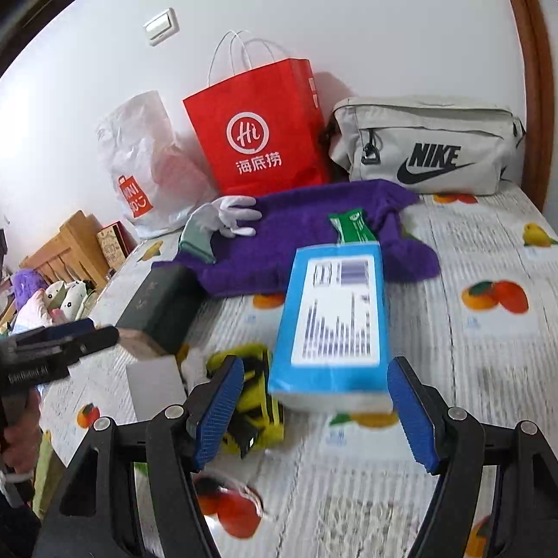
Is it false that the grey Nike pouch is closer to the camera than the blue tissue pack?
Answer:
Yes.
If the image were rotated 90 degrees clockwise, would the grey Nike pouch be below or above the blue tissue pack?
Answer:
Below.
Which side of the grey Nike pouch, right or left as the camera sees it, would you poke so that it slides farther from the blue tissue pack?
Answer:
Left.
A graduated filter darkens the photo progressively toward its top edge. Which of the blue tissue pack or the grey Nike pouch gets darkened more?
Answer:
The grey Nike pouch.
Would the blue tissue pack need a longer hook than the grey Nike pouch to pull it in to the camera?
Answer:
No.
